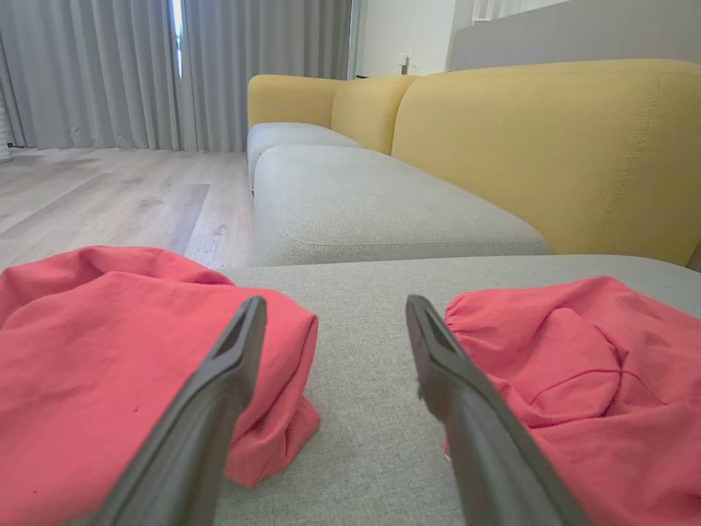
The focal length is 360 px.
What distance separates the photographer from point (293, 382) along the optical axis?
0.163 m

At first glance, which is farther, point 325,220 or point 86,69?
point 86,69

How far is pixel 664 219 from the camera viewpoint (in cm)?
68.6

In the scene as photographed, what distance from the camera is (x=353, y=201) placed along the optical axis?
0.724 metres

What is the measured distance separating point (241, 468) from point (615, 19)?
1327 mm

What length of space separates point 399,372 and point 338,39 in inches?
141.23

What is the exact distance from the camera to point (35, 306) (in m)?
0.181

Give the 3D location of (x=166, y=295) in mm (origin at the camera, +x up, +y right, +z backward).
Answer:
(-18, -103, -193)

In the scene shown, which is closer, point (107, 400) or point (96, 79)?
point (107, 400)

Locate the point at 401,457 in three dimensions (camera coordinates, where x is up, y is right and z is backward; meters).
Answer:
(-0.104, 0.027, -0.187)

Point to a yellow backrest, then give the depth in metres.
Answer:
(567, 146), 0.749 metres

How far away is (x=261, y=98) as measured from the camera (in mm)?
2471

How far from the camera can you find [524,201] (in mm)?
850

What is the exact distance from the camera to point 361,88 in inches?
78.27

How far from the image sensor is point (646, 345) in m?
0.228

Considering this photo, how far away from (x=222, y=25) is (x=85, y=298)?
137.60 inches

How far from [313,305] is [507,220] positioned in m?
0.579

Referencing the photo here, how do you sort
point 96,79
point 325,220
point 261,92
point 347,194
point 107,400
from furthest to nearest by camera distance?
point 96,79 → point 261,92 → point 347,194 → point 325,220 → point 107,400
